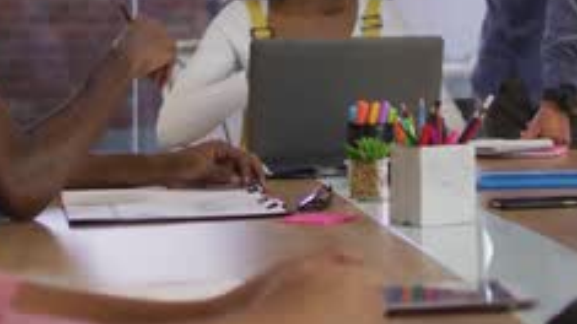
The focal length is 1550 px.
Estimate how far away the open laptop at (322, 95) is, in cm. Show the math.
Opposite edges: (245, 106), (439, 100)
Real size across the view ≈ 32.7 cm
Size in pixels = √((439 − 245)² + (106 − 100)²) = 194 px
Depth = focal length × real size ÷ size in pixels = 1550 × 32.7 ÷ 194 = 261.3 cm
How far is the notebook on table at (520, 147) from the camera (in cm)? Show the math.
Opposite edges: (474, 148), (568, 148)
Real size across the view ≈ 17.2 cm
Size in pixels = 568 − 474 = 94 px
Depth = focal length × real size ÷ size in pixels = 1550 × 17.2 ÷ 94 = 283.6 cm
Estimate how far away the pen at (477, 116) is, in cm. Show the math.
Opposite edges: (483, 97), (463, 144)
Real size across the view ≈ 6.7 cm
Size in pixels = √((483 − 463)² + (144 − 97)²) = 51 px
Depth = focal length × real size ÷ size in pixels = 1550 × 6.7 ÷ 51 = 203.6 cm
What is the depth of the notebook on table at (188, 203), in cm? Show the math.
Opposite edges: (62, 209), (284, 200)
Real size across the view ≈ 30.7 cm
Size in pixels = √((284 − 62)² + (209 − 200)²) = 222 px
Depth = focal length × real size ÷ size in pixels = 1550 × 30.7 ÷ 222 = 214.3 cm
